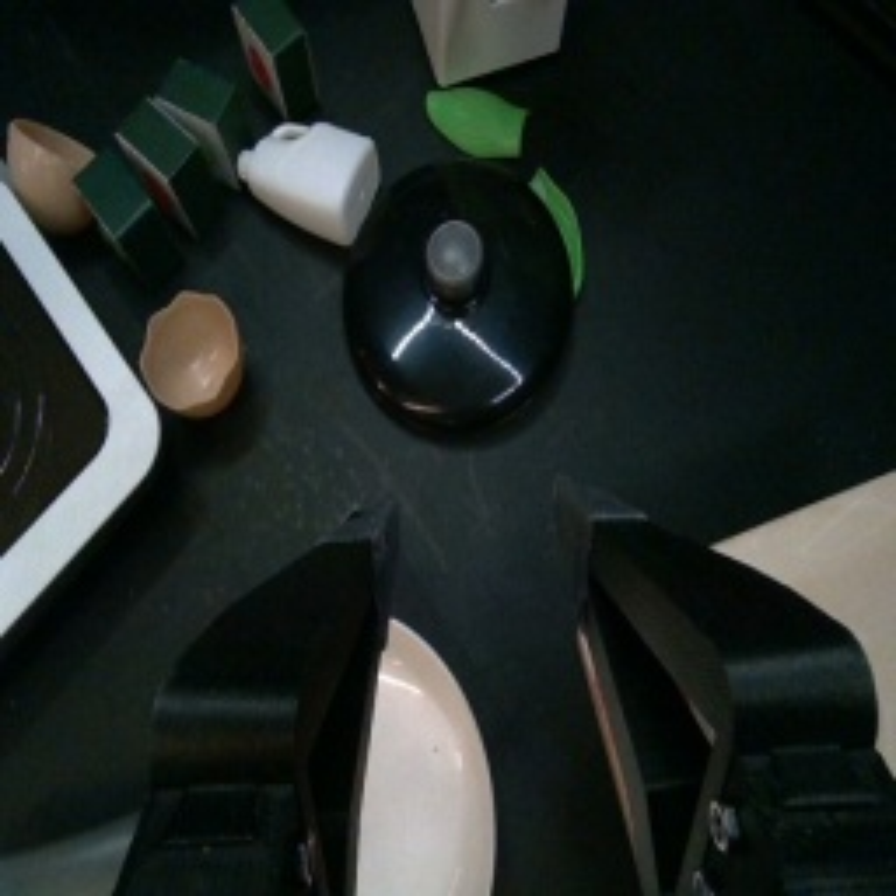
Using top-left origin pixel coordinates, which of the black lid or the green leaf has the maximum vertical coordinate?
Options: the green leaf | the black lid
the black lid

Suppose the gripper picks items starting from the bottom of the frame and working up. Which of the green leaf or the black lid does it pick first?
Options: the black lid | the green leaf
the black lid

